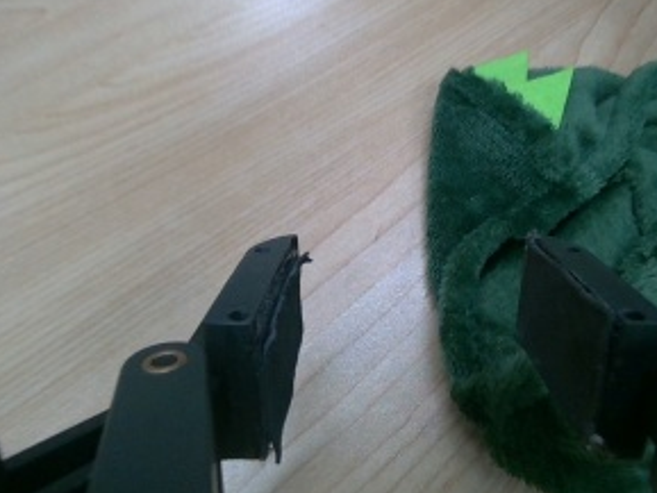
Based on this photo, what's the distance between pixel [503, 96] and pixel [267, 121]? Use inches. around 3.2 inches
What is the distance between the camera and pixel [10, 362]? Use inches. around 5.6 inches
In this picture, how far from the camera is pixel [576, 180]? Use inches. around 5.7 inches
